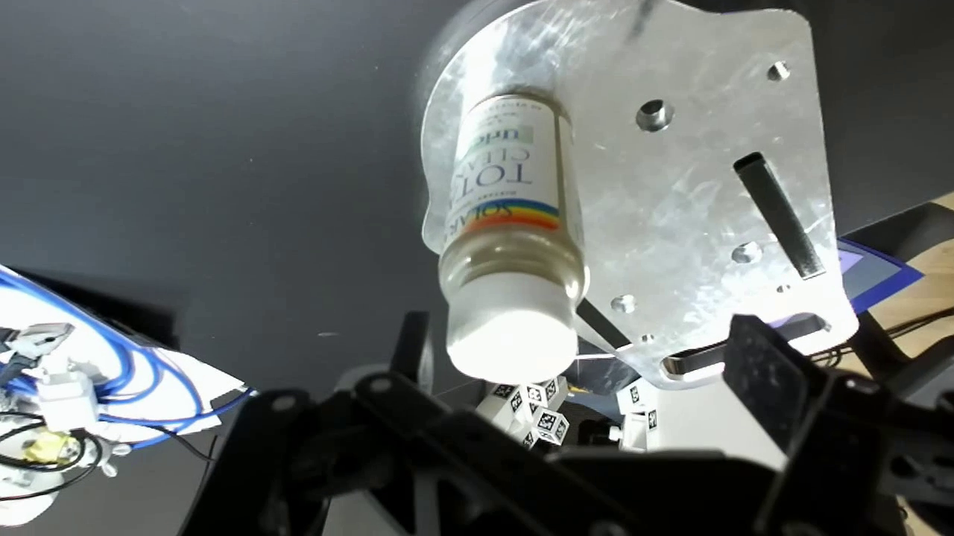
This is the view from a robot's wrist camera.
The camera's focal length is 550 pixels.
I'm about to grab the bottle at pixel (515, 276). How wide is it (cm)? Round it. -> 5
